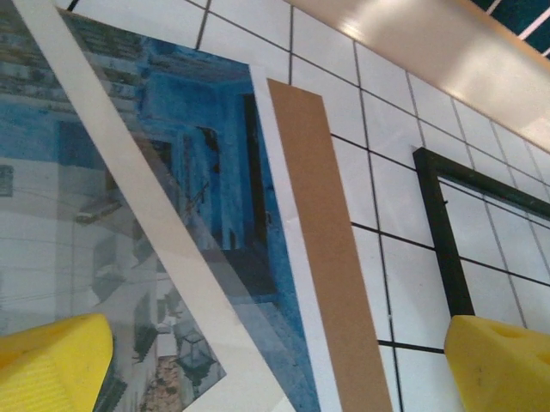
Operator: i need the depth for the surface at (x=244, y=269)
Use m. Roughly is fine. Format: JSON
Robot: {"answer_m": 0.23}
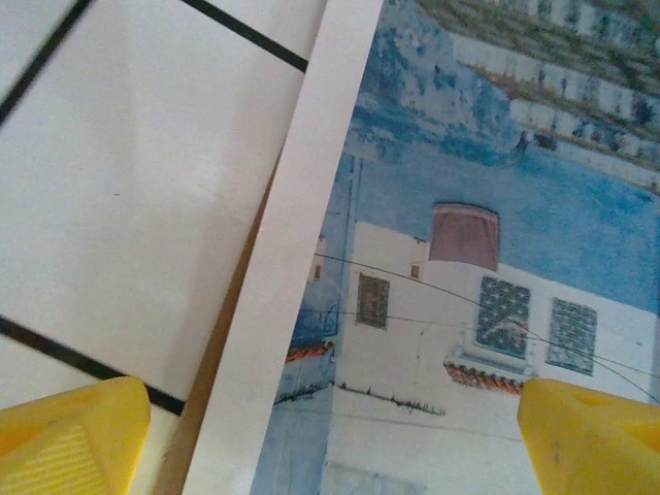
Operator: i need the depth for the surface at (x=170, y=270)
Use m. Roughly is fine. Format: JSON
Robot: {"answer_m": 0.11}
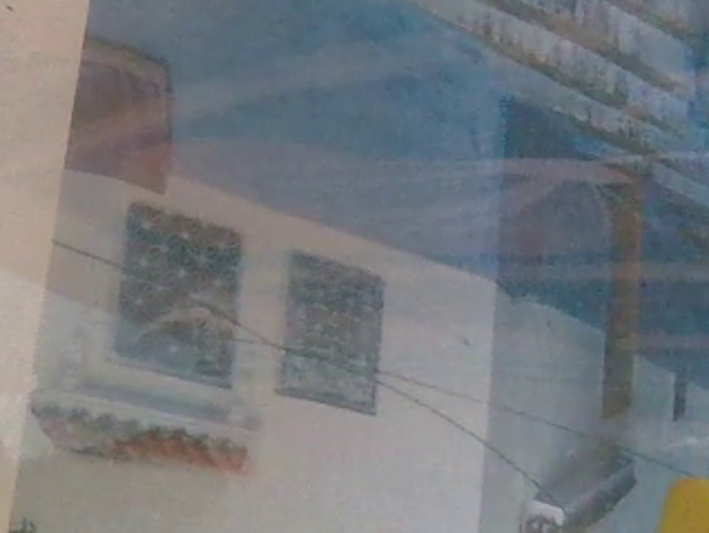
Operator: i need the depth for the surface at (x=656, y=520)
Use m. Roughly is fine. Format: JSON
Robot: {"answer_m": 0.16}
